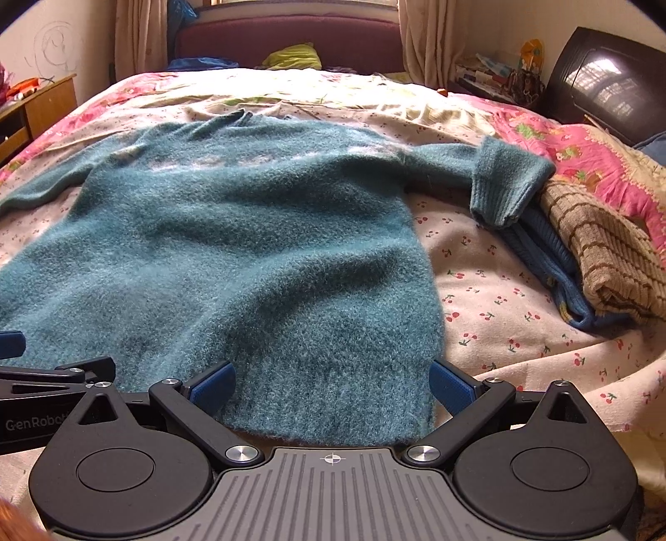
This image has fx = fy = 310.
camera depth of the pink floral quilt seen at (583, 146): 54 cm
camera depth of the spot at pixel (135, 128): 45 cm
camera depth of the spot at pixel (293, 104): 57 cm
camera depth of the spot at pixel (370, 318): 21 cm
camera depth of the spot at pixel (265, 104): 57 cm
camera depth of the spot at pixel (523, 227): 32 cm
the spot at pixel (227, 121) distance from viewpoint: 46 cm
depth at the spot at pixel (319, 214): 30 cm
